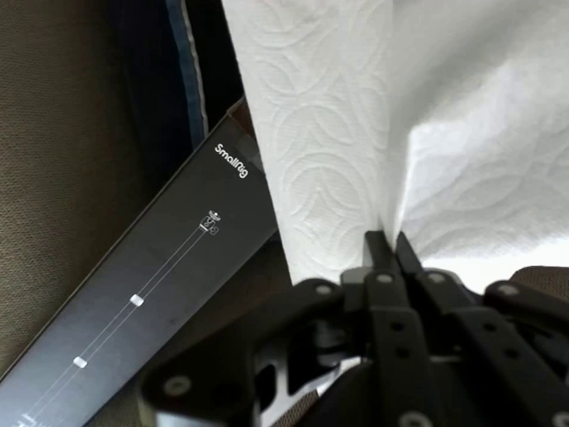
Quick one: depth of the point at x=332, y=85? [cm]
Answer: 17.0 cm or so.
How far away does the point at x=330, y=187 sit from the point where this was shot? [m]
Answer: Estimated at 0.182 m.
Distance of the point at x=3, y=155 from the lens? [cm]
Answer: Looks like 42.4 cm.
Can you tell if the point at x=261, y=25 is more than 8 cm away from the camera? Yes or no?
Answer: yes
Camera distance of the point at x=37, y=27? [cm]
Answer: 44.2 cm.
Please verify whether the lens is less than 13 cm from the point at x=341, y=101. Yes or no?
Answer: no
